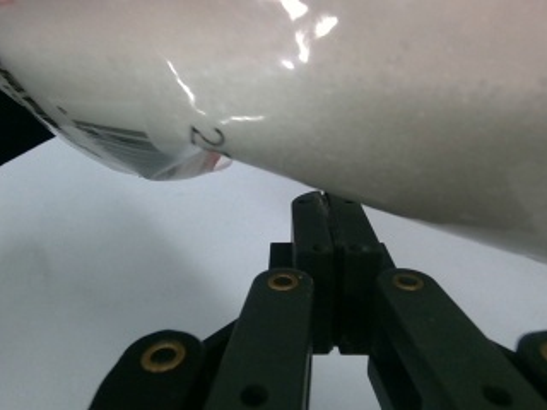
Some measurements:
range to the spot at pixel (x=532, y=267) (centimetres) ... 15.9
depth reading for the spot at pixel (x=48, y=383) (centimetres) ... 18.8
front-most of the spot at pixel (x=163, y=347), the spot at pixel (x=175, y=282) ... spot at pixel (x=163, y=347)
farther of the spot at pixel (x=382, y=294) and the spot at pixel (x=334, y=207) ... spot at pixel (x=334, y=207)
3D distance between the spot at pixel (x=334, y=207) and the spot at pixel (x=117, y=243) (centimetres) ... 18.5
